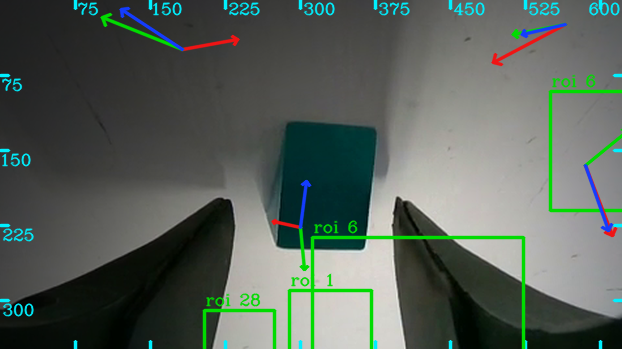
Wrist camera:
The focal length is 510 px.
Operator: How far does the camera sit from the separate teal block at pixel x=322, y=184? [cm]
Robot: 14 centimetres
